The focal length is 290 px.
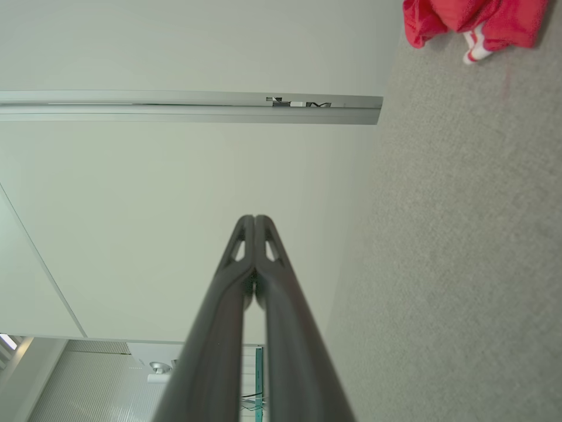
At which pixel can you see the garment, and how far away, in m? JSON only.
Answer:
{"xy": [470, 24], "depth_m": 0.166}

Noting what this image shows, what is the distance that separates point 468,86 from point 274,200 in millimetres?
621

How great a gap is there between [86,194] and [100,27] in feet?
1.463

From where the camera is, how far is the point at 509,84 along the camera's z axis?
168mm

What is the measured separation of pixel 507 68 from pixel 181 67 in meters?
0.590

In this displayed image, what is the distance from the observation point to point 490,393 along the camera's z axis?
178 millimetres

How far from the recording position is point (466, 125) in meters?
0.203

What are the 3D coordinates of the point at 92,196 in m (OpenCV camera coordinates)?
(-0.540, -0.043, 0.780)

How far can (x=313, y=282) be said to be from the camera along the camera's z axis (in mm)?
1005

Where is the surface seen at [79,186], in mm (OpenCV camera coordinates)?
(-565, -70, 759)

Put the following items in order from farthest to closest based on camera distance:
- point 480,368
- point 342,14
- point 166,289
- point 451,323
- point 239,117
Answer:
point 166,289, point 239,117, point 342,14, point 451,323, point 480,368

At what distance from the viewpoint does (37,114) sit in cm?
63.2

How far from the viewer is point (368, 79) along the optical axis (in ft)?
2.067

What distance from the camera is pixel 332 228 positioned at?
2.846 feet

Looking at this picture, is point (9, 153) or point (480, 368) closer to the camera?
point (480, 368)

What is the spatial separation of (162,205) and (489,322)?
78.6 cm

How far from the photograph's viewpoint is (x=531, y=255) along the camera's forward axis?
155 mm

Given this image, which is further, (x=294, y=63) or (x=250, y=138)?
(x=250, y=138)
